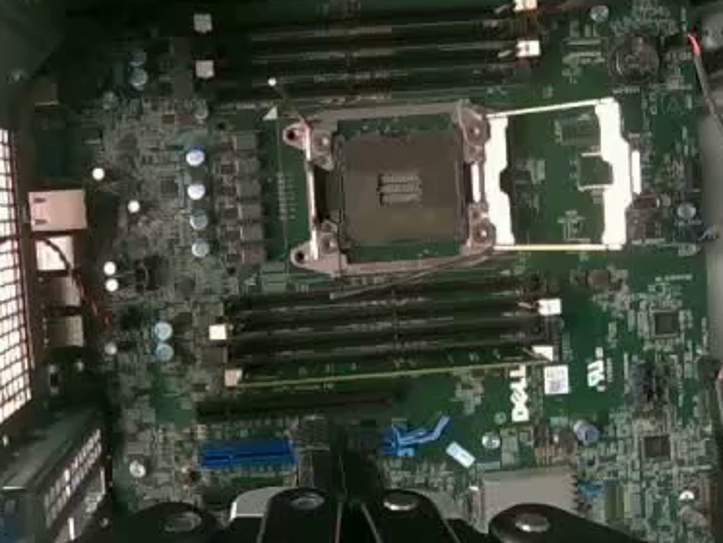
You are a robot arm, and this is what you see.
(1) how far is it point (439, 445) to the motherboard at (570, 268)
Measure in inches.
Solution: 4.1 inches
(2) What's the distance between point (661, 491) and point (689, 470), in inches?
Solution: 0.6 inches
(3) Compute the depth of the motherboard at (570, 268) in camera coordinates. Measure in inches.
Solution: 14.5 inches
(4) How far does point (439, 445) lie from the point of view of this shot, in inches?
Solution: 14.5 inches
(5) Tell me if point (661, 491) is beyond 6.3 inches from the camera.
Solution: yes
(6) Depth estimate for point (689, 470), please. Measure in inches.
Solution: 15.1 inches
